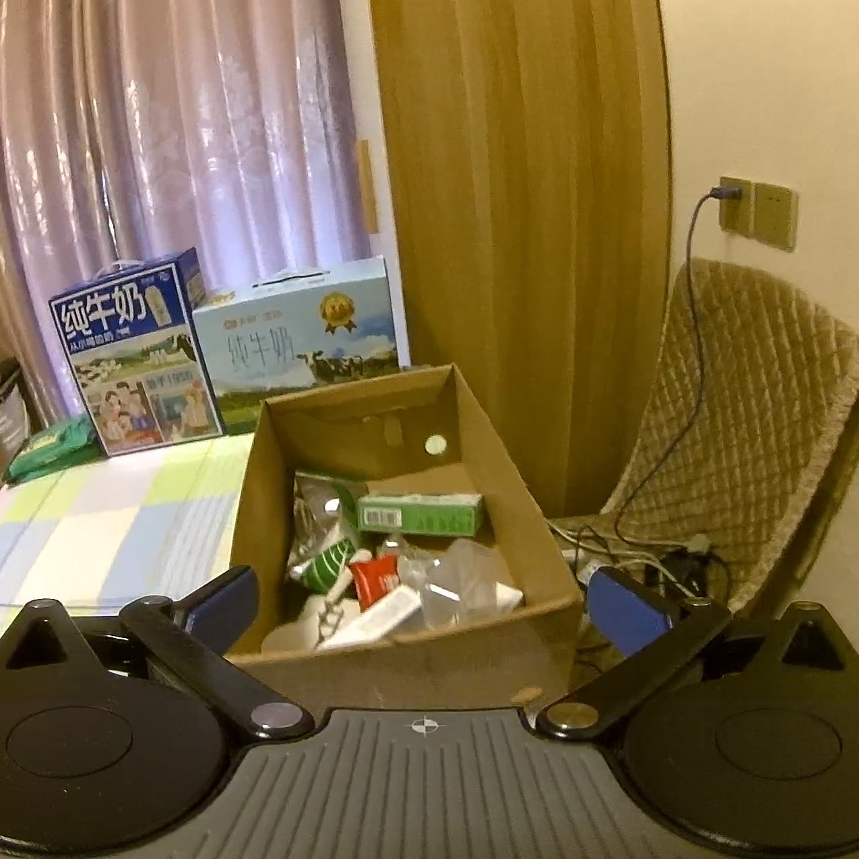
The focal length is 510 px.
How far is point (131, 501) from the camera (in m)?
0.616
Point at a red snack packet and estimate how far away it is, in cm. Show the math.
Position in the image: (374, 577)
Edge pixels: (355, 587), (397, 574)
Span in the image = sqrt((397 - 355)**2 + (587 - 574)**2) = 44 px
True span ~ 3.7 cm
Distance = focal length * true span / span in the image = 510 * 3.7 / 44 = 42.9 cm
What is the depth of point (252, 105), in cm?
121.5
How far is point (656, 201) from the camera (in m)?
0.759
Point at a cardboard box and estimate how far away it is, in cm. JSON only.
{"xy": [370, 428], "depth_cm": 56.2}
